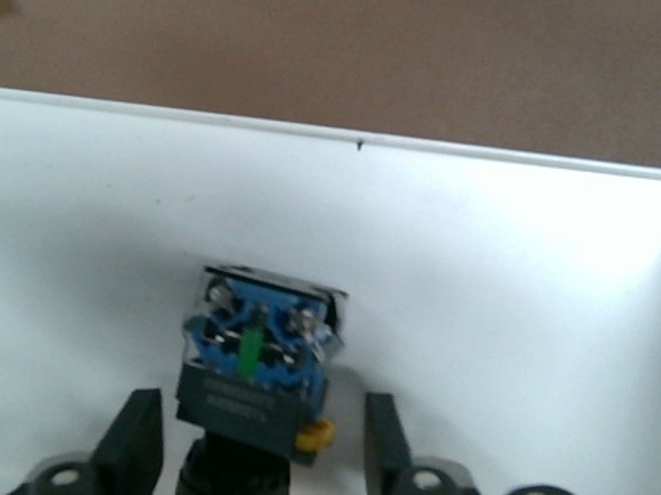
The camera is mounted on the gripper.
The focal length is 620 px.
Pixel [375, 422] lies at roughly 142 millimeters from the camera.
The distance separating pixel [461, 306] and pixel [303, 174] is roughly 58 millimeters.
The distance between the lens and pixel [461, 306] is 177 millimeters.
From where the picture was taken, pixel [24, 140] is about 189 millimeters away.
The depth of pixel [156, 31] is 391 millimeters.
